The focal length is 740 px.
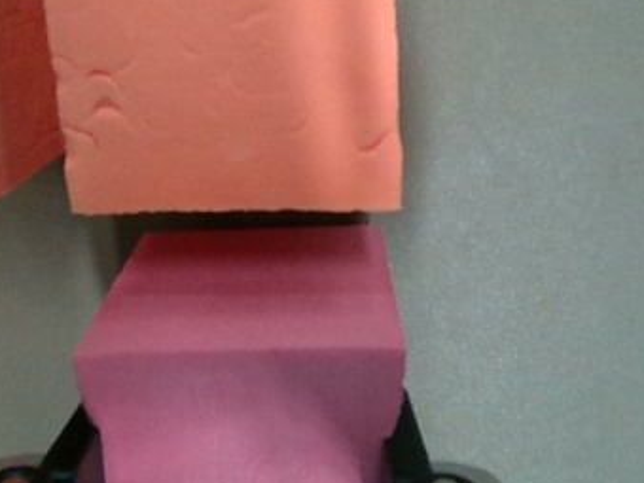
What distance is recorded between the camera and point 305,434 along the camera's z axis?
138 millimetres

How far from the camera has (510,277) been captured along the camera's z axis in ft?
0.65

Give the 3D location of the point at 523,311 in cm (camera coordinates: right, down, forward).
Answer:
(5.4, 1.8, 20.1)

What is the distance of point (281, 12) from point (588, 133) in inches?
3.89

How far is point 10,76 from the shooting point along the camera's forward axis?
130mm

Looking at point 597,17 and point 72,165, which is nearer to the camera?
point 72,165

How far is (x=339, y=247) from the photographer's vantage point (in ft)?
0.57

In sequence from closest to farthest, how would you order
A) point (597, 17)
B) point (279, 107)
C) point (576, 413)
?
point (279, 107) < point (597, 17) < point (576, 413)

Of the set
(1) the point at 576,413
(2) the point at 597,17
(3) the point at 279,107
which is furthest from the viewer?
(1) the point at 576,413

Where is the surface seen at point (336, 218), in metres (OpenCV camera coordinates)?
(0.004, -0.006, 0.194)

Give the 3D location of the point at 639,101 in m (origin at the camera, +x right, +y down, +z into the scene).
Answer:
(0.078, -0.035, 0.180)

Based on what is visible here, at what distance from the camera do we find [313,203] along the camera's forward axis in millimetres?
128

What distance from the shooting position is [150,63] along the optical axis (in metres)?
0.12

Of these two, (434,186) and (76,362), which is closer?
(76,362)

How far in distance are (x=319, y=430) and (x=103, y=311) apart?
48mm

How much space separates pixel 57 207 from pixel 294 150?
93 millimetres

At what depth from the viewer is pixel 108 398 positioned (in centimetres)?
13.4

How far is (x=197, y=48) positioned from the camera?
11.9cm

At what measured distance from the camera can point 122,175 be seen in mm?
127

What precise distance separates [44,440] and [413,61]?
15.1 cm

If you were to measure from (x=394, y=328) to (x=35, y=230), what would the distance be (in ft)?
0.35

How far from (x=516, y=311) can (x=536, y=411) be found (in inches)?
1.24

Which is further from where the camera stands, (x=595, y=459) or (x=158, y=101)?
(x=595, y=459)
